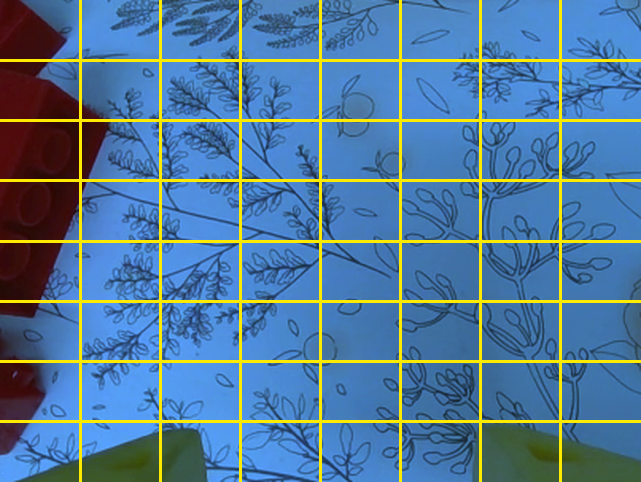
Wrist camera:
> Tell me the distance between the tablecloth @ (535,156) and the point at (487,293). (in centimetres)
4.0 centimeters.
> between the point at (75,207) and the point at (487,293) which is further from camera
The point at (75,207).
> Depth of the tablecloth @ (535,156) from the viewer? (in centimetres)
16.7 centimeters.
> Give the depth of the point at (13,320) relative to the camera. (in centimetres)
18.8 centimeters.
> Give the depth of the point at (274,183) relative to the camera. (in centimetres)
18.0 centimeters.
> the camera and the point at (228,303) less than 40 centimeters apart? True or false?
True.
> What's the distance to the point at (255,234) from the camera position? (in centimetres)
17.8 centimeters.
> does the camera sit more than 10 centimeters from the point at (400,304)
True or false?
True.
